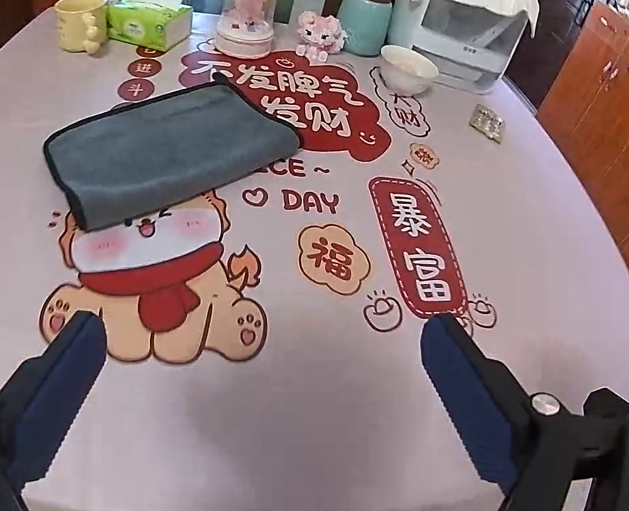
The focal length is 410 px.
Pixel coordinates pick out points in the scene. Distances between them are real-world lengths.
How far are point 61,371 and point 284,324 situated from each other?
30.4cm

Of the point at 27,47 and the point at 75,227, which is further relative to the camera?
the point at 27,47

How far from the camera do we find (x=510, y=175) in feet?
2.13

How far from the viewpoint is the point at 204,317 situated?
36.1 centimetres

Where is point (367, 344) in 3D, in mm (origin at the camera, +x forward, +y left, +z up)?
(392, -53, -87)

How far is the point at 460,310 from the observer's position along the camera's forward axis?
447 millimetres

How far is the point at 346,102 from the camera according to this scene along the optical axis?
2.094 ft

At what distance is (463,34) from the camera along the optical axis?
688 millimetres

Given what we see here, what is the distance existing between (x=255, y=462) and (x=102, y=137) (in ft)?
1.33

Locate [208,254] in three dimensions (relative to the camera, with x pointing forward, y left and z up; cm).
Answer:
(40.1, 10.6, 0.0)

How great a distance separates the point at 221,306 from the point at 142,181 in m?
0.16

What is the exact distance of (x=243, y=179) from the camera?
1.555 ft

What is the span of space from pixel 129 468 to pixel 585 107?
248.6cm

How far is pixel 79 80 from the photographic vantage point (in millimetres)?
507

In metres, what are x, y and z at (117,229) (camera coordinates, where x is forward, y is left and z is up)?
(0.383, 0.200, 0.023)

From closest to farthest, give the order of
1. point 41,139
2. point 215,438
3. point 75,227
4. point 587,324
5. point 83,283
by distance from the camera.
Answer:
point 215,438 → point 83,283 → point 75,227 → point 41,139 → point 587,324

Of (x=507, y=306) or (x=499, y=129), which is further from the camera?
(x=499, y=129)

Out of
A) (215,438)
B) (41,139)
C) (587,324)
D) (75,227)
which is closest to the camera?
(215,438)

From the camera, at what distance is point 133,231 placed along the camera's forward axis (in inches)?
15.28

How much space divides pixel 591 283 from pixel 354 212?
420 mm

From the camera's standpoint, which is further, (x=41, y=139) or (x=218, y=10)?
(x=218, y=10)

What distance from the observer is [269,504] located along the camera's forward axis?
283 millimetres

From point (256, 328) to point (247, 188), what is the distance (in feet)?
0.58
